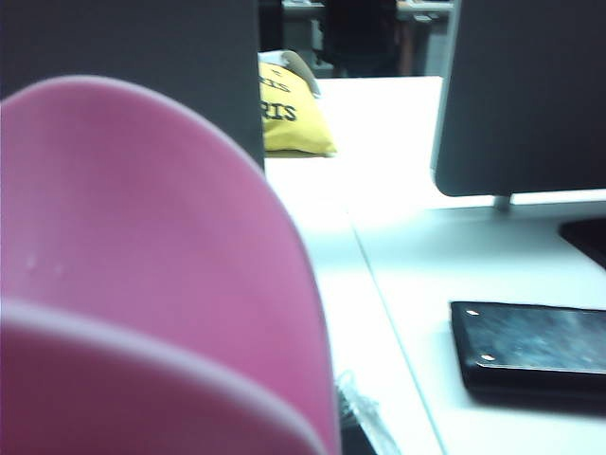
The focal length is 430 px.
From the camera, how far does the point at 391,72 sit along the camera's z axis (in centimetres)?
324.7

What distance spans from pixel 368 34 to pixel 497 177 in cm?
277.7

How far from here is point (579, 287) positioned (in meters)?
0.42

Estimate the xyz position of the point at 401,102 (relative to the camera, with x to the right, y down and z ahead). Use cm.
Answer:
(21.4, -28.2, 98.8)

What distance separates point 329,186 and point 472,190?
7.52 inches

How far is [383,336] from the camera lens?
361mm

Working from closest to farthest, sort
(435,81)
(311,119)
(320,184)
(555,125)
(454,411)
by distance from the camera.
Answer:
(454,411), (555,125), (320,184), (311,119), (435,81)

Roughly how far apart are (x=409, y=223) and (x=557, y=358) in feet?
0.80

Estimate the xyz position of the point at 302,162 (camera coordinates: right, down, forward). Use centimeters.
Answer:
(-1.0, -10.2, 68.7)

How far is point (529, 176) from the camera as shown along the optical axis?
52.5 centimetres

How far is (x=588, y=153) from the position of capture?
0.51m

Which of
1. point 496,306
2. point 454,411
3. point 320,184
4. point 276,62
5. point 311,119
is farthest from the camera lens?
point 276,62

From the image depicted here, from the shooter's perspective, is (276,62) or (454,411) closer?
(454,411)

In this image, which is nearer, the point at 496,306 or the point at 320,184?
the point at 496,306

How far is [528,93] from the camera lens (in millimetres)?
472

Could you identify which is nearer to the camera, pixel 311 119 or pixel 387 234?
pixel 387 234

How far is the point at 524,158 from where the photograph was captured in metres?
0.51

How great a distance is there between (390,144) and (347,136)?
8.4 cm

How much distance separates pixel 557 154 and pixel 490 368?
326mm

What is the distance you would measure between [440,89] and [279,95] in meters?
0.32

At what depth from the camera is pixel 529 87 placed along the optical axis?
0.47 meters

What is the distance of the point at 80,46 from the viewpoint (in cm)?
38.3

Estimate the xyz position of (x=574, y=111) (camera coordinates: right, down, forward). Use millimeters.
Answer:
(298, -129, 486)
